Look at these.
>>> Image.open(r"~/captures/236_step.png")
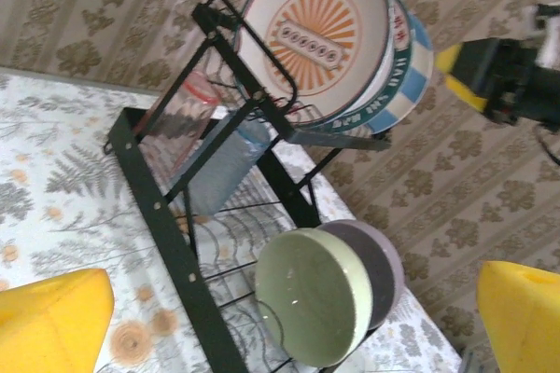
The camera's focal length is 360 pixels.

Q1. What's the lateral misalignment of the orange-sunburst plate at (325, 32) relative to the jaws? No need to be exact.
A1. 4 centimetres right

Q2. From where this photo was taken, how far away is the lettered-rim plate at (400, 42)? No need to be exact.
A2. 41 centimetres

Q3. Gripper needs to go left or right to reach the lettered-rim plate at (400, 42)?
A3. right

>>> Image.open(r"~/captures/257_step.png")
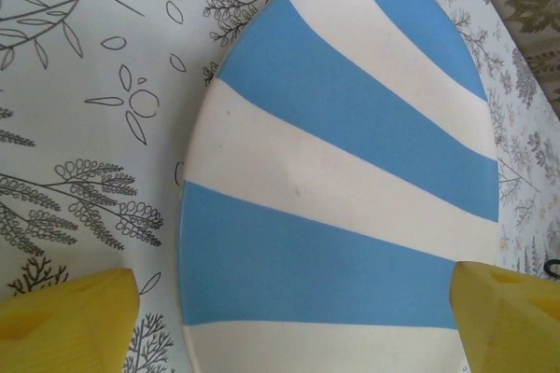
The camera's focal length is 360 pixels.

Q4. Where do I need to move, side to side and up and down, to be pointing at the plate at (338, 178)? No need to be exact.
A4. 2 centimetres right, 0 centimetres up

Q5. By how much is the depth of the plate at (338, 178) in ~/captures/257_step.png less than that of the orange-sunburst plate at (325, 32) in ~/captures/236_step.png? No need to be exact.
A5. 26 centimetres

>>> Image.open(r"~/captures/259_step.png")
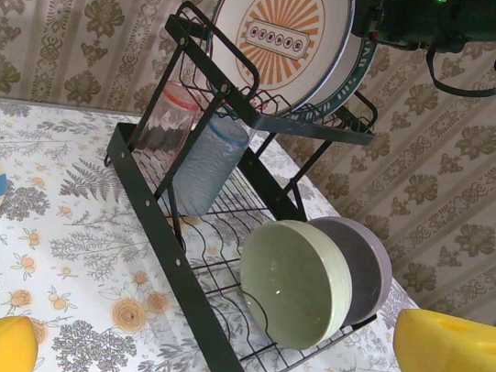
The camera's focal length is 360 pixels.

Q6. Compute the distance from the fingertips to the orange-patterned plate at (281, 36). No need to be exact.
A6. 39 centimetres

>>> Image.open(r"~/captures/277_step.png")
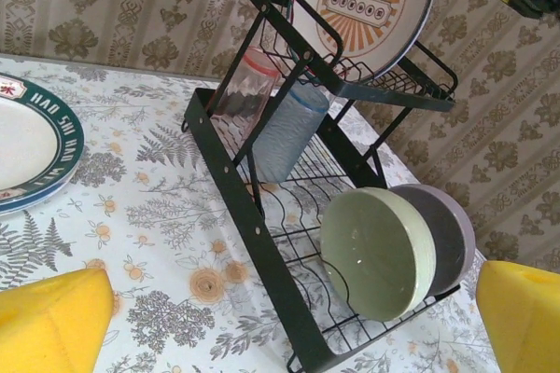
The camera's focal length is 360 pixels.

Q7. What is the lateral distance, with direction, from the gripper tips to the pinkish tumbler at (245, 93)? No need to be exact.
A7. 6 centimetres left

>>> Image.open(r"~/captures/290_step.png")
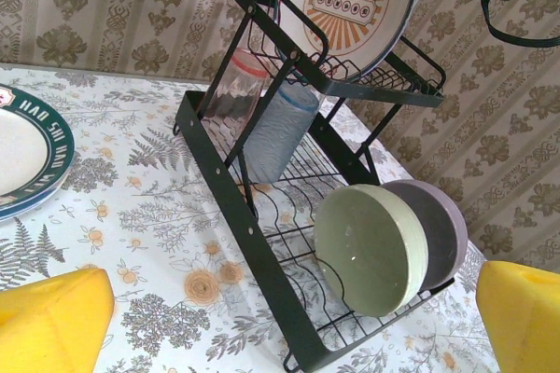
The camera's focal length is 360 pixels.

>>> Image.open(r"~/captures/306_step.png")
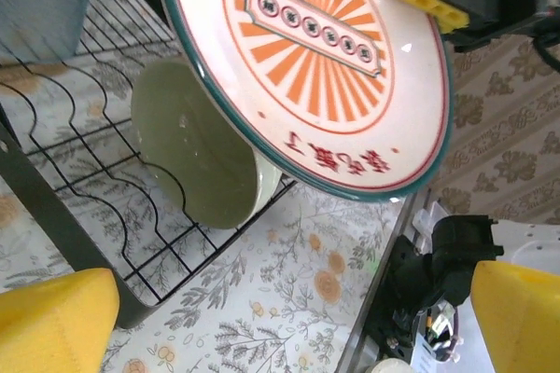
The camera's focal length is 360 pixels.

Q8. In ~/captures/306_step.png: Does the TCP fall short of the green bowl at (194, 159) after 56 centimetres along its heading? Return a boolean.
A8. false

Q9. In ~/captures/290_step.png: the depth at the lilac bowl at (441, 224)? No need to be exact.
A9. 46 centimetres

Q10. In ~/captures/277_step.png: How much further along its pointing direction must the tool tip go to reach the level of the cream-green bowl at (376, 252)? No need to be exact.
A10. 29 centimetres

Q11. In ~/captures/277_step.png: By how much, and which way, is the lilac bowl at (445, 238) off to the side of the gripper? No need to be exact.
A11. 20 centimetres right

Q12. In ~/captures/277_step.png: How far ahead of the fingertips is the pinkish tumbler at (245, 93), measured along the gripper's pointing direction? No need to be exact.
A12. 42 centimetres

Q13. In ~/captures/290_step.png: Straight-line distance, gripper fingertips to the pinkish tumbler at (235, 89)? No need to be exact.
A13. 43 centimetres

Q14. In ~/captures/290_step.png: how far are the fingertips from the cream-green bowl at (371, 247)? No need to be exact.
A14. 40 centimetres

